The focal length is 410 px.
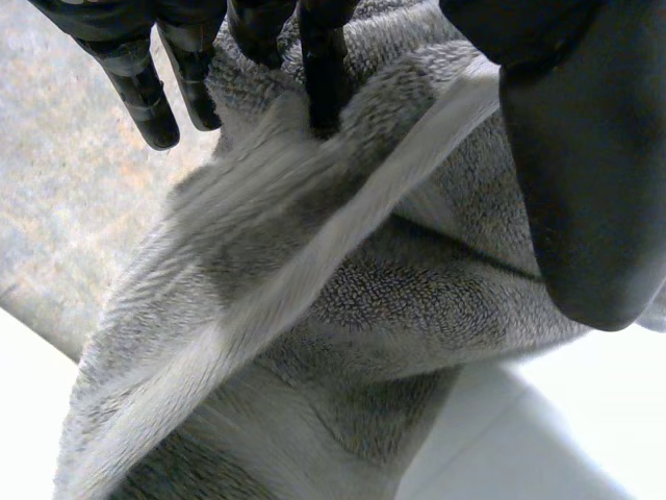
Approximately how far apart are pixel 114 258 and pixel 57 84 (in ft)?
0.797

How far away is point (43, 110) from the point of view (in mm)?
527

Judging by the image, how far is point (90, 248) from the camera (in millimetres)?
590

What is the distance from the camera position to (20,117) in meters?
0.521

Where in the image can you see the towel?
(311,311)

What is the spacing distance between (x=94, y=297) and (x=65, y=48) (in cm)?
34.2

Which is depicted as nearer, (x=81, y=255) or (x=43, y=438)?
(x=43, y=438)

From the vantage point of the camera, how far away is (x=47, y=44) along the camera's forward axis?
0.510 metres

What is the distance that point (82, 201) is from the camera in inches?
22.47

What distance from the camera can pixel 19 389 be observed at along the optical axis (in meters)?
0.493

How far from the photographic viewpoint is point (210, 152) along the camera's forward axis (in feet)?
2.004

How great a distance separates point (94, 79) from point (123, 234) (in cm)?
21.3

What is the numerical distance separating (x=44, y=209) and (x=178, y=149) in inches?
7.81

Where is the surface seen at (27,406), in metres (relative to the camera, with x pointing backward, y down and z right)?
(-0.485, 0.184, -0.367)

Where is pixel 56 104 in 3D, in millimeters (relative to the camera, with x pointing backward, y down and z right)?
(-530, -195, -363)

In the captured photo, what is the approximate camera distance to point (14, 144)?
526 mm
